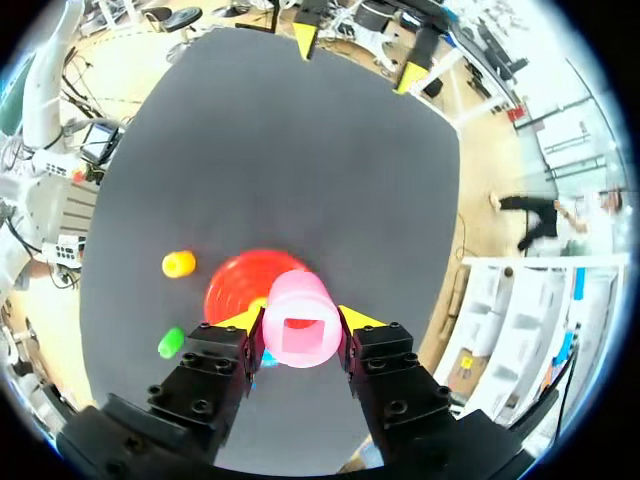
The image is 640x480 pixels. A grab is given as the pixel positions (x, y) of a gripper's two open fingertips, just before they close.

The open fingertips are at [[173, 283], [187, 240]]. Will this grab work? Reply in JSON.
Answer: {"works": true}

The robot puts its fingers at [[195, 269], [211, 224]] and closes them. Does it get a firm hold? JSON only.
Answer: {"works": false, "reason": "finger_hits_object"}

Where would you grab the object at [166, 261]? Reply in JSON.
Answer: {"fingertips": [[178, 244], [187, 283]]}

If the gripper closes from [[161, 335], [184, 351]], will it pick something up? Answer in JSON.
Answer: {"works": true}

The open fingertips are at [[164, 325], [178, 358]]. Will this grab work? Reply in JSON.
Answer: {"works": true}

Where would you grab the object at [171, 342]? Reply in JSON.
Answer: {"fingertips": [[160, 333], [187, 350]]}

